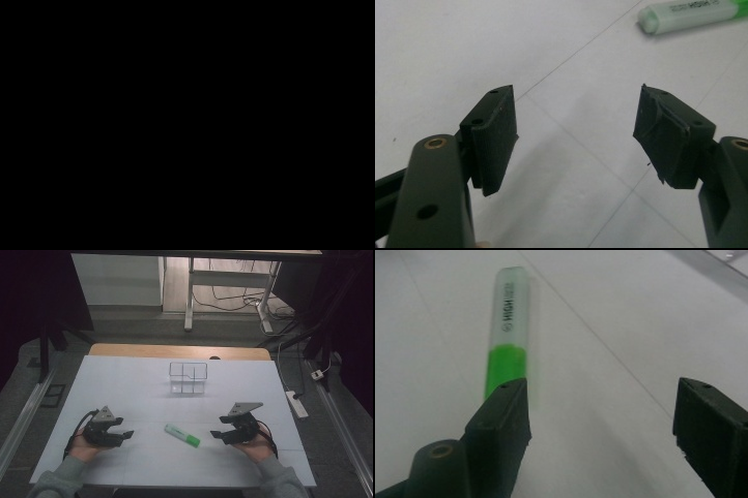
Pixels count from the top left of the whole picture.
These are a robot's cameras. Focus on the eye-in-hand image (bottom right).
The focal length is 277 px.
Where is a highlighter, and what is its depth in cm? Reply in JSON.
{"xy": [507, 331], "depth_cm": 18.3}
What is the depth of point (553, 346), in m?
0.193
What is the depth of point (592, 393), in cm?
17.3
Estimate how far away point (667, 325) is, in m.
0.195
